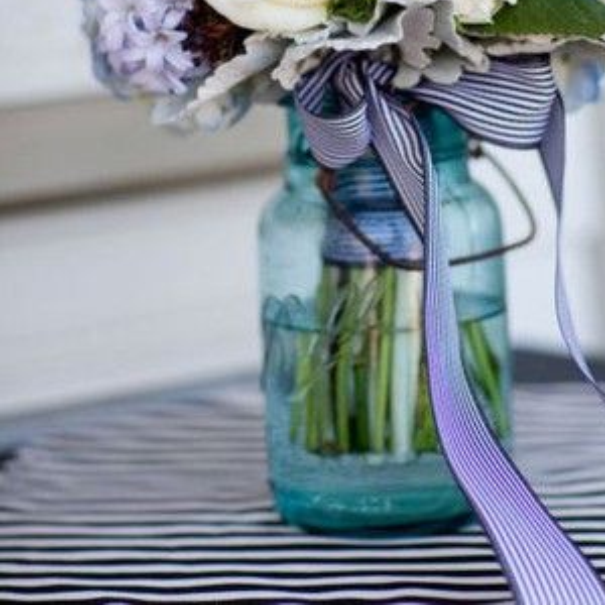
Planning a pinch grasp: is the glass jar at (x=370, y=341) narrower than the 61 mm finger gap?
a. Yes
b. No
b
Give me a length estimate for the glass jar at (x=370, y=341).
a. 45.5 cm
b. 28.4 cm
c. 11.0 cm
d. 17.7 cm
d
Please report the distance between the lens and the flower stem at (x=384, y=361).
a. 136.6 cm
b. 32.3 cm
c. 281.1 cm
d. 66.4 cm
a
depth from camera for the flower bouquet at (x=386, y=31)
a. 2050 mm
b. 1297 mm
b
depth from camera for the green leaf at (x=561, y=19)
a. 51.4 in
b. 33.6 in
a
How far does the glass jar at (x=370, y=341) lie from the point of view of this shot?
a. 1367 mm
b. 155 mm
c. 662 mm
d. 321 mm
a
